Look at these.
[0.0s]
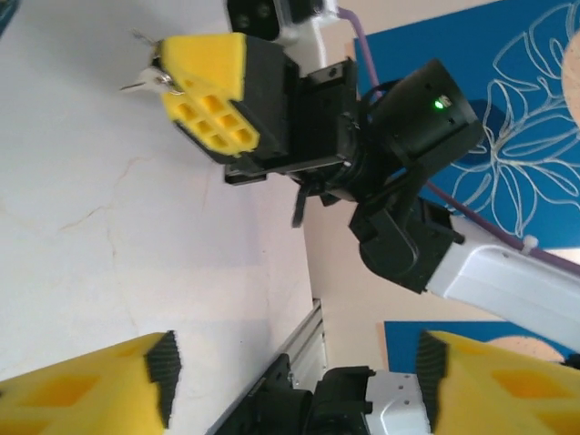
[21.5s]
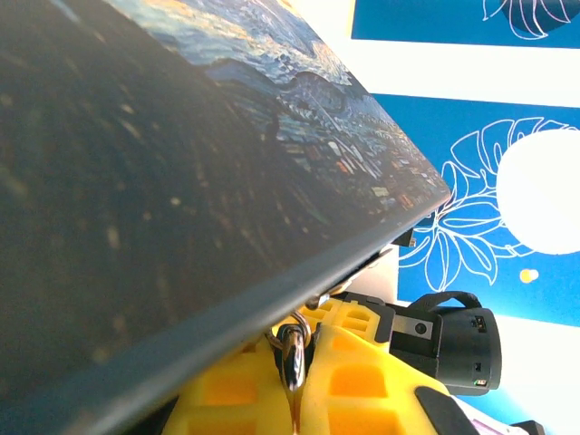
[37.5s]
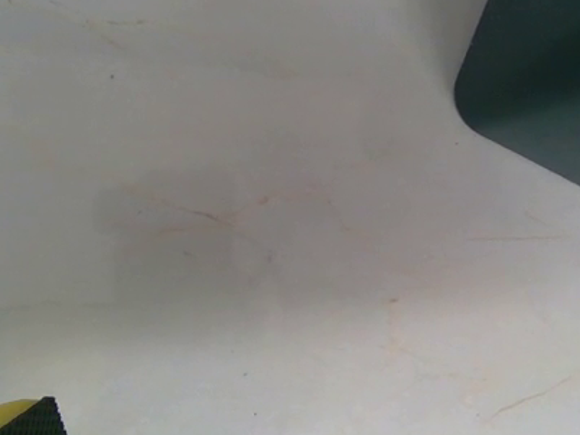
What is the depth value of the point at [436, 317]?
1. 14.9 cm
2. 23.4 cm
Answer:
1
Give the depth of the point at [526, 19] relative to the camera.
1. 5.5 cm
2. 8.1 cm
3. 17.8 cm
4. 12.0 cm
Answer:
4
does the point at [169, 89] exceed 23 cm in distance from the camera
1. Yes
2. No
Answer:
2
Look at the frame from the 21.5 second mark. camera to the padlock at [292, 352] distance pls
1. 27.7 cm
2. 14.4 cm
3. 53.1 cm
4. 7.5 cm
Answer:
4
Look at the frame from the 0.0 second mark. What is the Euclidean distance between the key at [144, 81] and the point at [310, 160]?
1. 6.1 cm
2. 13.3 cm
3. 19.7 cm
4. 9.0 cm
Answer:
4
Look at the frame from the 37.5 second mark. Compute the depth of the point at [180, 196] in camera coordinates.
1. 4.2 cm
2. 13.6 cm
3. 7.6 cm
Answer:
2
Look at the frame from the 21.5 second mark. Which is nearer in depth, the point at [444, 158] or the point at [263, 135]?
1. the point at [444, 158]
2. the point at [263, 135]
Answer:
2
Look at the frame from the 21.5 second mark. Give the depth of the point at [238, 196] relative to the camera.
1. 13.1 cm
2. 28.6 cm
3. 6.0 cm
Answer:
3
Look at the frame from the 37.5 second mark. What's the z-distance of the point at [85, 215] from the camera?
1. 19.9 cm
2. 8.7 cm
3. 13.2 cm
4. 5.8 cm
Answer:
3
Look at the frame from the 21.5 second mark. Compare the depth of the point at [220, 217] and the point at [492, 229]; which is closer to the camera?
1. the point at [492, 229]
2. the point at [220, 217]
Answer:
2
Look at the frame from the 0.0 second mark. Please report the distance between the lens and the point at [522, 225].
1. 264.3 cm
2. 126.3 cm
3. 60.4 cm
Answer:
3
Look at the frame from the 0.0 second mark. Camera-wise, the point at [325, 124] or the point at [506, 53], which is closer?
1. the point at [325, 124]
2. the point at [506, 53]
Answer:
1
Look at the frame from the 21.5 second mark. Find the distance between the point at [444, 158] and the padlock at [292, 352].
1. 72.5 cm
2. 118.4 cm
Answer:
1
